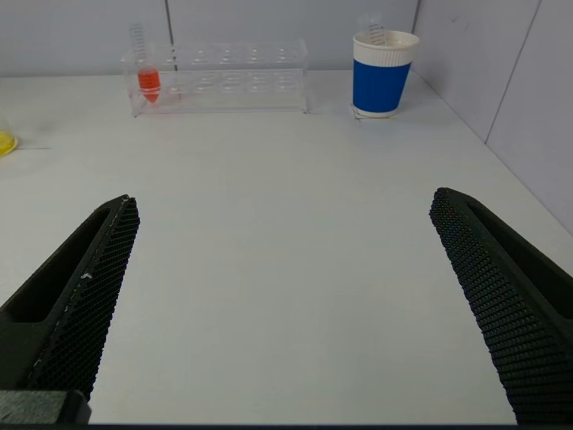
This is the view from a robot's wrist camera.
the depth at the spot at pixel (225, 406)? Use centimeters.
approx. 21.3cm
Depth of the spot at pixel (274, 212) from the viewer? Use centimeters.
approx. 35.6cm
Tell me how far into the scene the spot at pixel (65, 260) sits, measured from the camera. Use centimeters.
approx. 9.0cm
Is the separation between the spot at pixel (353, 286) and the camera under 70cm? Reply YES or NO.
YES
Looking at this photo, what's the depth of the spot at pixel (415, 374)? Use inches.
approx. 9.3in
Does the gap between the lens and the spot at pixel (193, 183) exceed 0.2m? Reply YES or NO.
YES
